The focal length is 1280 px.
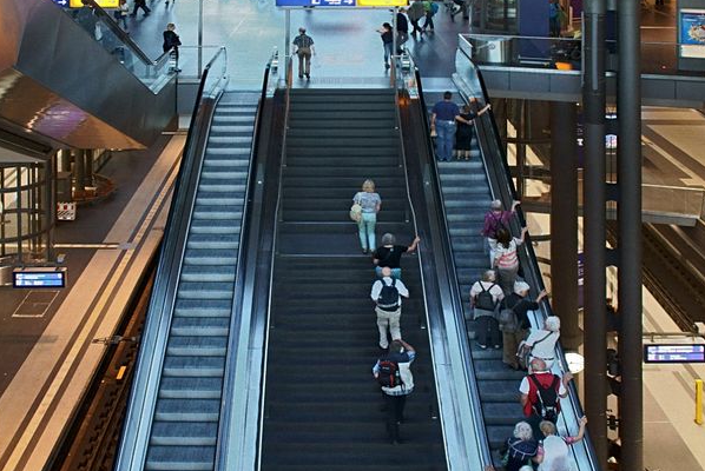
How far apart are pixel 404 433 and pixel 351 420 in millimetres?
686

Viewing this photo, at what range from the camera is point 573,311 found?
30.4m

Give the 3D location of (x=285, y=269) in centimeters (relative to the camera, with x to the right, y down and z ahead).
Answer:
(-91, 46, 1753)

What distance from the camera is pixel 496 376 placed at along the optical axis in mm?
15118

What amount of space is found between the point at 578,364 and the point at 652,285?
55.3ft

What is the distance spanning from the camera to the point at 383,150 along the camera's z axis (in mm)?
21641

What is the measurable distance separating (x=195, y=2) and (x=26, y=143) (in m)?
29.6

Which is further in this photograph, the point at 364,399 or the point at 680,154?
the point at 680,154

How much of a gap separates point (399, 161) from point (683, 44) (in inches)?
247

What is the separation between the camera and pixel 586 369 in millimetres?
21685

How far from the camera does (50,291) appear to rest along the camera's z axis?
3178 centimetres

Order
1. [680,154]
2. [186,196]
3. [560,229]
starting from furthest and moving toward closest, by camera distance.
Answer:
[680,154] > [560,229] > [186,196]

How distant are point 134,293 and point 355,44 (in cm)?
893

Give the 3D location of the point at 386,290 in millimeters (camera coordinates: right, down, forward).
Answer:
(387, 632, 14729)

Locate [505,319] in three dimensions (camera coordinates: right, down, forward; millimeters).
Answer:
(1785, 986, 14955)

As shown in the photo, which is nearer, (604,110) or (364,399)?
(364,399)

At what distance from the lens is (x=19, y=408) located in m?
23.4

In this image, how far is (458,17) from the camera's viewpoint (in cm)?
4640

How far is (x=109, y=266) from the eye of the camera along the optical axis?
3389 centimetres

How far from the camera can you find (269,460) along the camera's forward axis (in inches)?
537

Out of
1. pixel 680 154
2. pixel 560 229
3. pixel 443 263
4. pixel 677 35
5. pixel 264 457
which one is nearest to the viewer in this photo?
pixel 264 457

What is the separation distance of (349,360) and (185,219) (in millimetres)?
4824
